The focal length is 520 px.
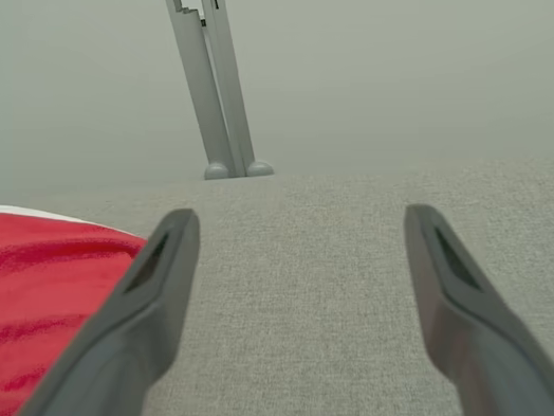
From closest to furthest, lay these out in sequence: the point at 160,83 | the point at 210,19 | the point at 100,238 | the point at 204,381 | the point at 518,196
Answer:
the point at 204,381 < the point at 100,238 < the point at 518,196 < the point at 210,19 < the point at 160,83

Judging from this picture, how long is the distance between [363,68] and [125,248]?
1.534ft

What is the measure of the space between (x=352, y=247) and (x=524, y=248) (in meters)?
0.11

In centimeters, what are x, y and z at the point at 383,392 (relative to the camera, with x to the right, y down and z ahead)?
(5.0, 8.6, 24.9)

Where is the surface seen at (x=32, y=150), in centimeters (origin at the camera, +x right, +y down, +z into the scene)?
(-38.5, -9.0, 82.4)

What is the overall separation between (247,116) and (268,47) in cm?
10.6

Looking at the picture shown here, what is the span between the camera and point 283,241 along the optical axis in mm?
363

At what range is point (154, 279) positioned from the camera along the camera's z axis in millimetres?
88

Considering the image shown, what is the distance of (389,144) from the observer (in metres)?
0.73

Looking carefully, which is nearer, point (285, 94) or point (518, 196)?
point (518, 196)

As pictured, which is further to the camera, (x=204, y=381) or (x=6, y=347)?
(x=204, y=381)

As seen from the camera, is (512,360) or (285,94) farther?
(285,94)

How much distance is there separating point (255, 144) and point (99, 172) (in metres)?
0.26

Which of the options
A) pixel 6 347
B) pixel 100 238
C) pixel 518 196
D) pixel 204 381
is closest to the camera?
pixel 6 347

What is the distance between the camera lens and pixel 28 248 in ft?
0.97

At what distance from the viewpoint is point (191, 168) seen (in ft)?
2.65

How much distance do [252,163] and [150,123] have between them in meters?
0.16

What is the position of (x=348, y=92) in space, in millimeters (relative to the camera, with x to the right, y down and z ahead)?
(98, -156, 700)

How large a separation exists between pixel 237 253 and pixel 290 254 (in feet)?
0.12

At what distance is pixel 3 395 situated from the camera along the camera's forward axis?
224 millimetres

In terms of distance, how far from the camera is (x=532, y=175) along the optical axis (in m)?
0.40

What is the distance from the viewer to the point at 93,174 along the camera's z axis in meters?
0.83

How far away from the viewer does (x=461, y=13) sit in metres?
0.63
